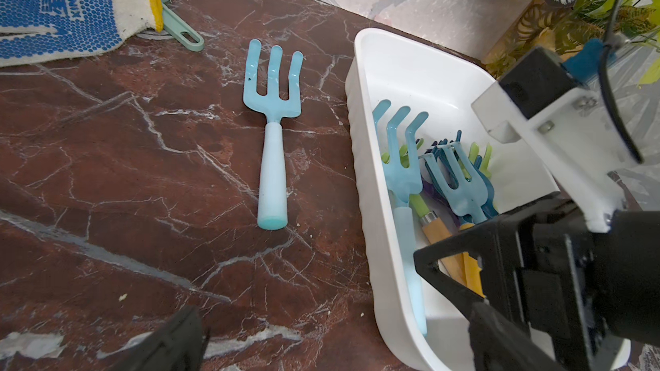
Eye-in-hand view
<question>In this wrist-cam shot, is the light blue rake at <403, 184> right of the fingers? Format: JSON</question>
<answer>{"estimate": true}</answer>
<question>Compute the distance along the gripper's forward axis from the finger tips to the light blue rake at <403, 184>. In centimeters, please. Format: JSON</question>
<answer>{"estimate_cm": 18}</answer>
